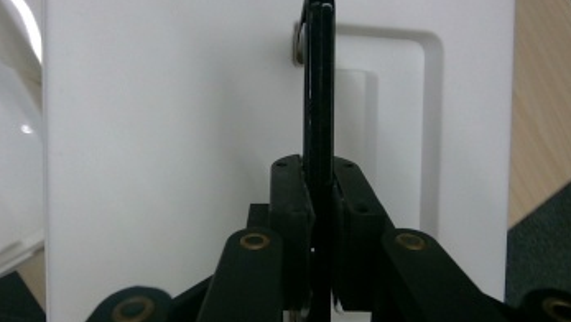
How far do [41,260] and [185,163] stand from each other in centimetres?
19.7

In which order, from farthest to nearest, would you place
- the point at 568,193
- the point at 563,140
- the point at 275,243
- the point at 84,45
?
the point at 568,193, the point at 563,140, the point at 84,45, the point at 275,243

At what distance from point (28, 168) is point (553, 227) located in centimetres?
134.9

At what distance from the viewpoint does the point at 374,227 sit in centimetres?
7.9

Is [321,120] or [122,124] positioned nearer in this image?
[321,120]

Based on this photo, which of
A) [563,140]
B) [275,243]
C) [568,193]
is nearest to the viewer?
[275,243]

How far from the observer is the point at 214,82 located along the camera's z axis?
174mm

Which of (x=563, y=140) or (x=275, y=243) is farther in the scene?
(x=563, y=140)

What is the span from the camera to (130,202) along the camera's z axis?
172 millimetres

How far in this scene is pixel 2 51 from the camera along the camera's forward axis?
28.6cm

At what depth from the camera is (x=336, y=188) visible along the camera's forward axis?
92 millimetres

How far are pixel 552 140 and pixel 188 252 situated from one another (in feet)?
1.284

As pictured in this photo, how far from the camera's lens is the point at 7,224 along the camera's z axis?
0.912 feet

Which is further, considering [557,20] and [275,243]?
[557,20]

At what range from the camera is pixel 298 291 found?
0.269ft

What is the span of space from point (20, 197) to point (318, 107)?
0.967 feet

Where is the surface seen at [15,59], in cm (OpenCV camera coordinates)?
(-22.1, -8.3, 28.7)

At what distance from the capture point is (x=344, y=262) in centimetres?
8.0

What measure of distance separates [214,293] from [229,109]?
127mm

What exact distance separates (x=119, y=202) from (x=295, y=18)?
4.91 inches

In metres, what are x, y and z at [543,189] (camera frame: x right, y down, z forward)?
(0.268, 0.030, 0.372)

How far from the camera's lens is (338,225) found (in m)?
0.085

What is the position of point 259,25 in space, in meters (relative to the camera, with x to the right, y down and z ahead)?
(-0.013, -0.067, 0.175)
